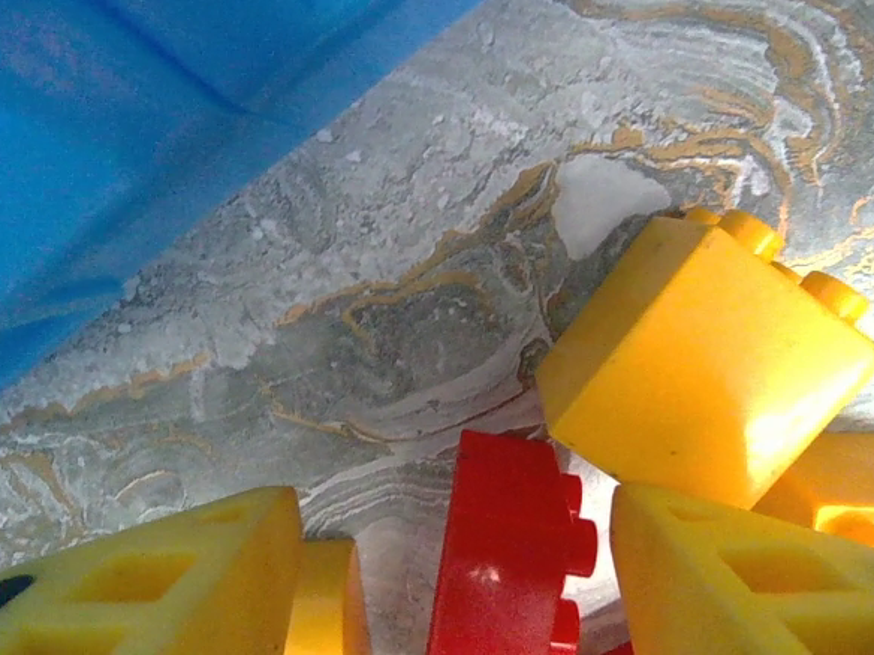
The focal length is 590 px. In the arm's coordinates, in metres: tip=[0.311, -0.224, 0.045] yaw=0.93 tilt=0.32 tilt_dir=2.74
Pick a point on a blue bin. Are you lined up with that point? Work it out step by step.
Blue bin: at (141, 72)
Spot straight below the gripper: (454, 517)
Gap right in the image ≈ -0.025 m
Gap up in the image ≈ 0.061 m
Image right, in the arm's axes = (cos(yaw), sin(yaw)) = (cos(0.93), sin(0.93)) = (0.598, 0.802)
Image up, in the arm's axes = (-sin(yaw), cos(yaw)) = (-0.802, 0.598)
Move = gap right × image right + gap up × image up = -0.025 × (0.598, 0.802) + 0.061 × (-0.802, 0.598) = (-0.064, 0.016) m
Target = tip + move = (0.311, -0.224) + (-0.064, 0.016) = (0.247, -0.208) m
Distance to move = √((-0.064)² + 0.016²) = 0.066 m
Lined up (within 0.02 m)? 0.066 ≥ 0.02, so no
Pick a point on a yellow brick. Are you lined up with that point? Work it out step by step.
Yellow brick: at (702, 367)
Spot straight below the gripper: (454, 517)
Gap right in the image ≈ 0.037 m
Gap up in the image ≈ 0.025 m
Image right, in the arm's axes = (cos(yaw), sin(yaw)) = (cos(0.93), sin(0.93)) = (0.598, 0.802)
Image up, in the arm's axes = (-sin(yaw), cos(yaw)) = (-0.802, 0.598)
Move = gap right × image right + gap up × image up = 0.037 × (0.598, 0.802) + 0.025 × (-0.802, 0.598) = (0.002, 0.045) m
Target = tip + move = (0.311, -0.224) + (0.002, 0.045) = (0.313, -0.179) m
Distance to move = √(0.002² + 0.045²) = 0.045 m
Lined up (within 0.02 m)? 0.045 ≥ 0.02, so no
